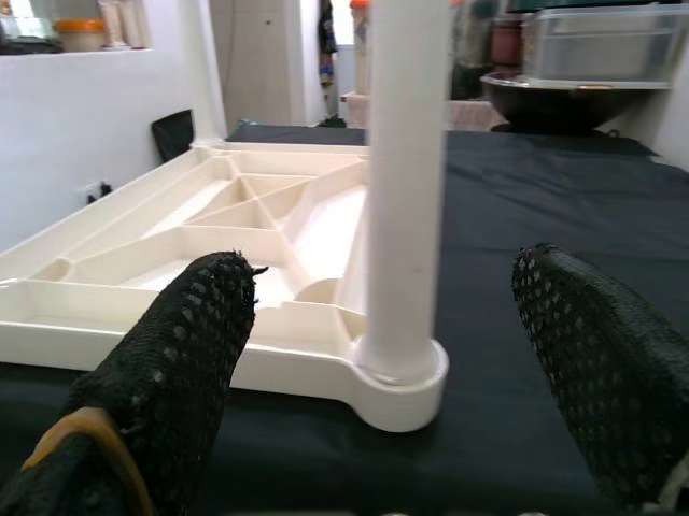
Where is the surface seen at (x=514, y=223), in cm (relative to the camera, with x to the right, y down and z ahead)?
(19.3, -3.4, 50.7)

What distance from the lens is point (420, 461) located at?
0.229 meters

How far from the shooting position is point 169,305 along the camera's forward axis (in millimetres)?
73

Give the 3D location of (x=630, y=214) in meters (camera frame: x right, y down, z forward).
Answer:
(0.342, -0.045, 0.530)

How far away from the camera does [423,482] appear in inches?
8.68

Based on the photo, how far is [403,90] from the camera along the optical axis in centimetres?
15.8

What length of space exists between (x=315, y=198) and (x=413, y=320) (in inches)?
13.59

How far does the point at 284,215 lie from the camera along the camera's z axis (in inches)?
19.45

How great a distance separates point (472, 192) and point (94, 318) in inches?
18.27

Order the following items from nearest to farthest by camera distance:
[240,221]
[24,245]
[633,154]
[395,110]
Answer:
[395,110]
[24,245]
[240,221]
[633,154]

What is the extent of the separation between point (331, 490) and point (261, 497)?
38 mm

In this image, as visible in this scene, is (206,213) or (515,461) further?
(206,213)

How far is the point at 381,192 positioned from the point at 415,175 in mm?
15

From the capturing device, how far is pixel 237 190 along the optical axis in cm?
53.9

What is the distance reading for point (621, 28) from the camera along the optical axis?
33.06 inches

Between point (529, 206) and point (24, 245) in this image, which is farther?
point (529, 206)

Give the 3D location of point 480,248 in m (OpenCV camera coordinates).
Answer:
(0.136, -0.003, 0.447)

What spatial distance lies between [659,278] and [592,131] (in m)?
0.709

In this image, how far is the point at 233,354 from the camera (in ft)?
0.284

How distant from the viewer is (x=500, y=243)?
0.458 m

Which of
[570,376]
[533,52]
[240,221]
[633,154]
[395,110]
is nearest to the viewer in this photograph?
[570,376]

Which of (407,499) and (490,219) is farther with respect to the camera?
(490,219)

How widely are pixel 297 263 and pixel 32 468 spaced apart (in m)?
0.315
